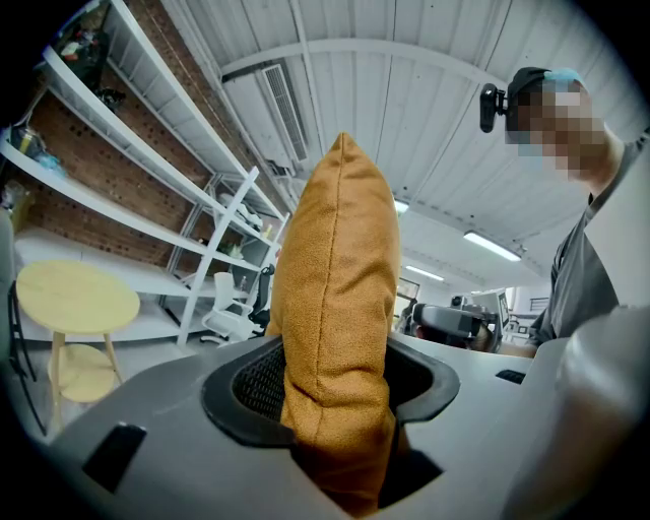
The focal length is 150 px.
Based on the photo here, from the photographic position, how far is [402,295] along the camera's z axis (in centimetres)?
563.1

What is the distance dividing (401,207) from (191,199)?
8.462 ft

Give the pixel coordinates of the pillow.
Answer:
[340,304]

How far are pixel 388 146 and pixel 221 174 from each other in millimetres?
2022

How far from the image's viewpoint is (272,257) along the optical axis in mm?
2455

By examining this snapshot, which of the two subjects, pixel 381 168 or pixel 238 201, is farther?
pixel 381 168

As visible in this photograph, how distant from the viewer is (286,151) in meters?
1.800

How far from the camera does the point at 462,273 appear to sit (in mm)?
3557

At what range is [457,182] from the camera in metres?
1.452

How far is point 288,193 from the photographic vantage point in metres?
2.740

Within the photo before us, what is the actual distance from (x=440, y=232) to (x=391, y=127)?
2203 millimetres

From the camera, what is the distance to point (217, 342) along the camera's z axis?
1.384 metres

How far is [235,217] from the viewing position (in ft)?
4.623

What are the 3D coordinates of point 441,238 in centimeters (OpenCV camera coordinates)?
(235.4, -45.4, 275.7)

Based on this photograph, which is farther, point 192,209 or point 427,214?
point 427,214

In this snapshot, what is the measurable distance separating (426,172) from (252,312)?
2.891 m

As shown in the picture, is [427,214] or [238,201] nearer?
[238,201]

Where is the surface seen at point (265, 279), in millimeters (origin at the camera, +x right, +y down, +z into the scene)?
(-872, 279, 2059)
